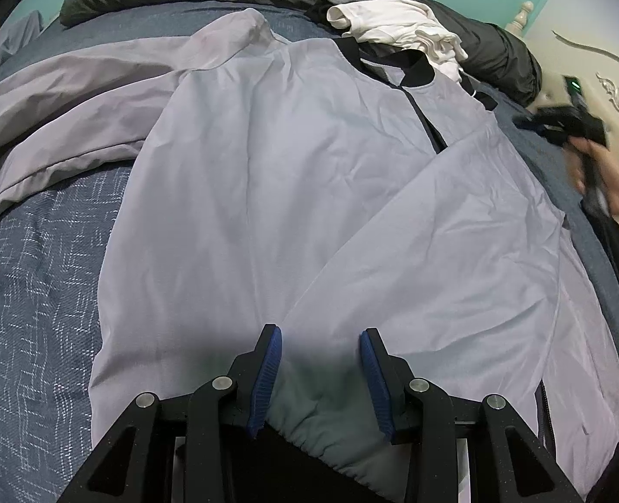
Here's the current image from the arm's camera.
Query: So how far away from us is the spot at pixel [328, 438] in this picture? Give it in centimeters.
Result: roughly 8.5 centimeters
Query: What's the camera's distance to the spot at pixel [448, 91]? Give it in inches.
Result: roughly 12.5 inches
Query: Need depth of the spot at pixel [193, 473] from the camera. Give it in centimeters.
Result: roughly 3.9 centimeters
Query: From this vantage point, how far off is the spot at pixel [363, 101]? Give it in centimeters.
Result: roughly 21.7 centimeters
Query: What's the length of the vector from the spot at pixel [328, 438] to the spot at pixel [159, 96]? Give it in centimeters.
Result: roughly 19.4 centimeters
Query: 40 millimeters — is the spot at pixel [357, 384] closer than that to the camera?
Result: no
